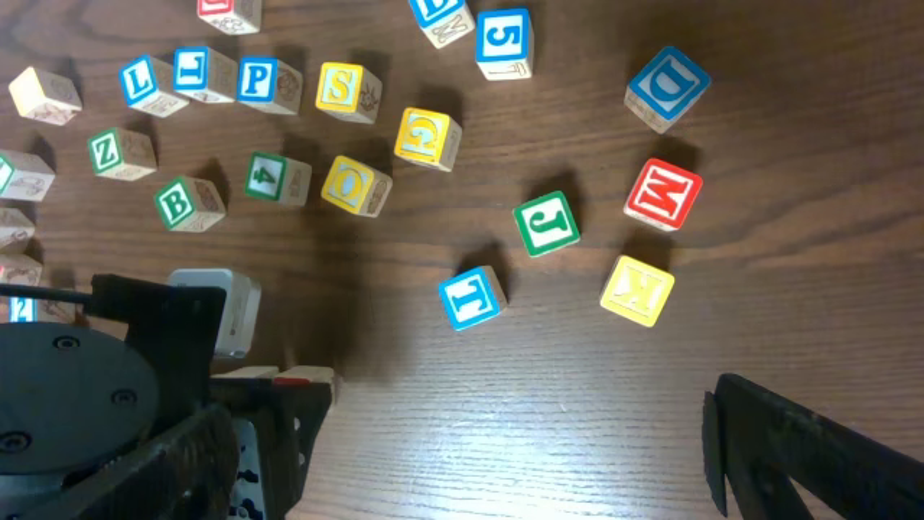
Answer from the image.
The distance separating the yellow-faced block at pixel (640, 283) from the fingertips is 185mm.
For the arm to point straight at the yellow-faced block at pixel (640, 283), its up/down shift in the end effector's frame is 45mm down.
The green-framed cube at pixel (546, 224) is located 184mm from the end effector's fingertips.
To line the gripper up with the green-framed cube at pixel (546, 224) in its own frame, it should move 49mm right and 21mm down.
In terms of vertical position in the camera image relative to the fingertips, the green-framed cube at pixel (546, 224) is further up.
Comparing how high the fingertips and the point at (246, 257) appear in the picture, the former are lower.
